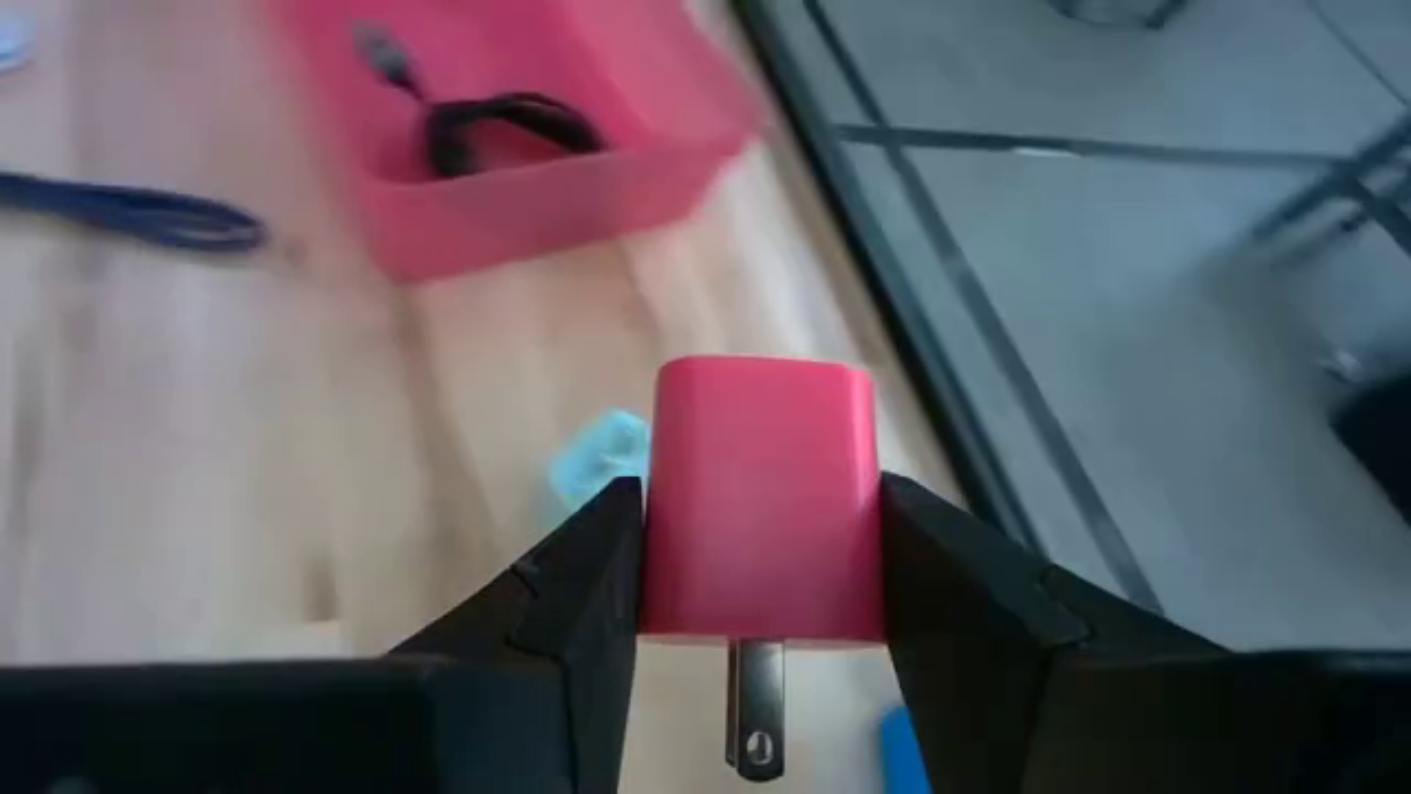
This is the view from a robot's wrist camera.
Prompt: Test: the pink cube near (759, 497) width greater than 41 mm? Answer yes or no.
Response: No.

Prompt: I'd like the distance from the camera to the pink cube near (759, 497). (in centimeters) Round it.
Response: 9

